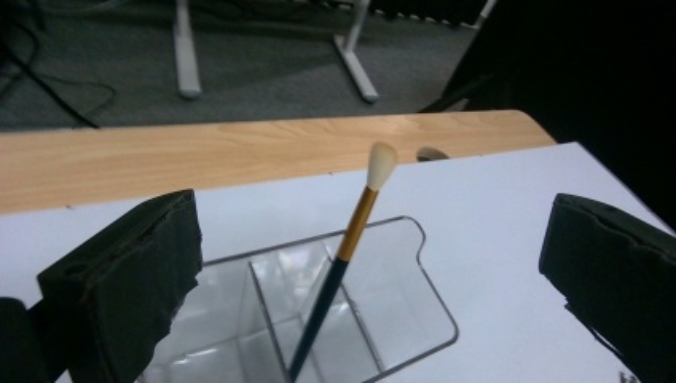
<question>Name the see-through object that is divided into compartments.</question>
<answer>A clear plastic holder</answer>
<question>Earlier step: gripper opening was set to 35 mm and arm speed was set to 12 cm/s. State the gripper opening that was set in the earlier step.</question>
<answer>The gripper opening was set to 35 mm.</answer>
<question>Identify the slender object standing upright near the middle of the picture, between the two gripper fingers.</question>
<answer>It is a paintbrush with its bristles pointing up.</answer>
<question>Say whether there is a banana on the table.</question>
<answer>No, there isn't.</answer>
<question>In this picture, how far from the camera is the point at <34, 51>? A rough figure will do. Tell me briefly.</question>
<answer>The camera is 47 inches from the point at <34, 51>.</answer>
